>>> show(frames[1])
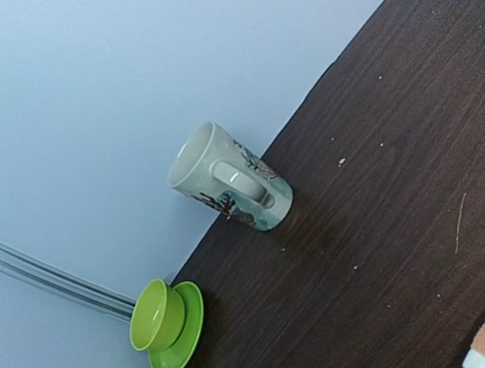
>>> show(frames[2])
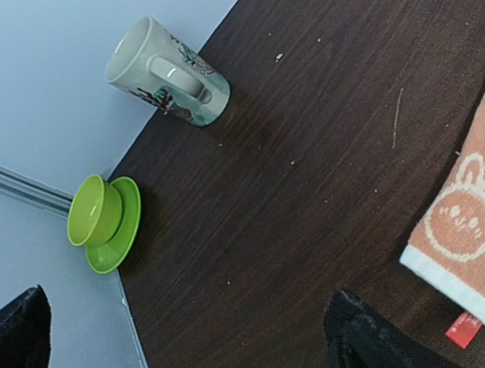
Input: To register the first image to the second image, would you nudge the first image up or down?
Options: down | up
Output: up
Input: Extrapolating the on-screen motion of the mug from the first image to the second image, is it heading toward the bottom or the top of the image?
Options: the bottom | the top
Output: the top
